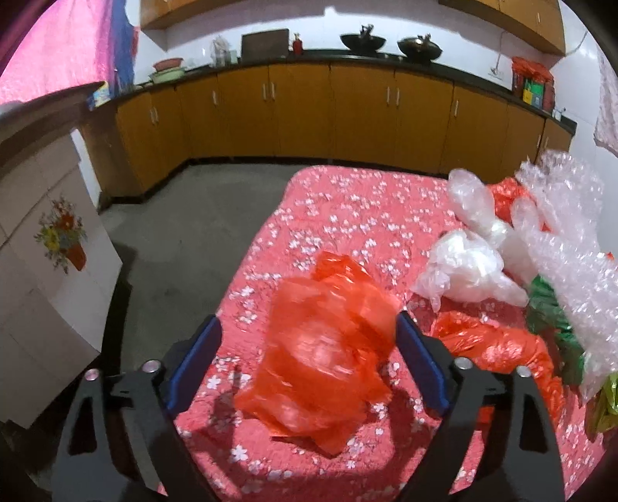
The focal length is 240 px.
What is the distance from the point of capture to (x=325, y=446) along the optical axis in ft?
0.283

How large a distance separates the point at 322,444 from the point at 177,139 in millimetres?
1927

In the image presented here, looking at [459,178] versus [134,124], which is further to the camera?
[134,124]

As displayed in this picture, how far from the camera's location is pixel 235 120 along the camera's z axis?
4.559 feet

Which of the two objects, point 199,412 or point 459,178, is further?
point 459,178

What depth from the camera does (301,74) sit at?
1129 millimetres

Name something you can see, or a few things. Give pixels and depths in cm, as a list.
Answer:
- crumpled red bag [320, 355]: 8.8 cm
- table [340, 201]: 27.7 cm

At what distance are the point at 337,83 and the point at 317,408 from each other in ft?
4.898

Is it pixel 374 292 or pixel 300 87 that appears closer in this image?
pixel 374 292

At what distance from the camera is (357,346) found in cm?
9.8

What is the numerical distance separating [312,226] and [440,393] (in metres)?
0.202

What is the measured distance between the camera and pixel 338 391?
82 mm

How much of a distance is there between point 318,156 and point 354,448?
62.13 inches

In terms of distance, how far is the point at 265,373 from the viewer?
9.5 centimetres

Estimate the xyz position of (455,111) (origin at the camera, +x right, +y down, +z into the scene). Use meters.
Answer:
(0.890, -0.849, 1.058)

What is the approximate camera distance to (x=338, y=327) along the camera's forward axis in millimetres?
97

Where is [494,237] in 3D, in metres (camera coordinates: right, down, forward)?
(0.168, -0.012, 0.166)

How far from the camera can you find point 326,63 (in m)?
1.060
